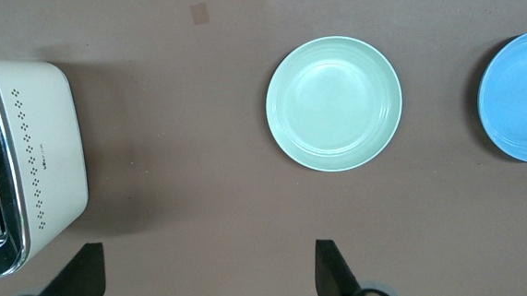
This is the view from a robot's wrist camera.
distance from camera to the mint-green plate at (334, 103):
53.8 centimetres
TCP correction for the mint-green plate at (334, 103):
right: 16.0 centimetres, up: 4.6 centimetres
